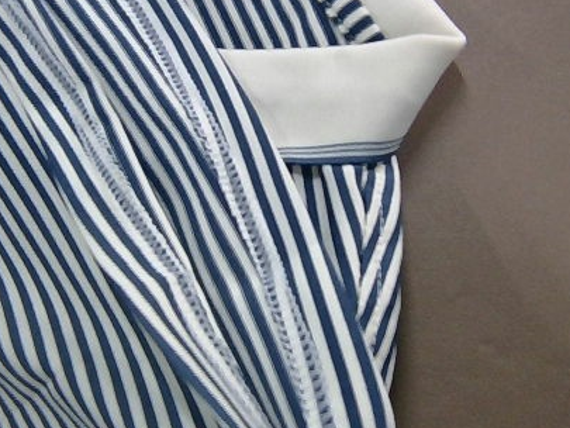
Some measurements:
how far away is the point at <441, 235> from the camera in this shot Approx. 8.0 inches
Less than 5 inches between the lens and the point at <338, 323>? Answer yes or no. No
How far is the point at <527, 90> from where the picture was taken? Approx. 8.1 inches
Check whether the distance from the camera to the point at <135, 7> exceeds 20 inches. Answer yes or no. No
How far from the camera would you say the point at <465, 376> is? Approx. 7.7 inches
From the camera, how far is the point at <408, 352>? Approx. 7.9 inches
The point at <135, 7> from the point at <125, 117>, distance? Approx. 1.6 inches
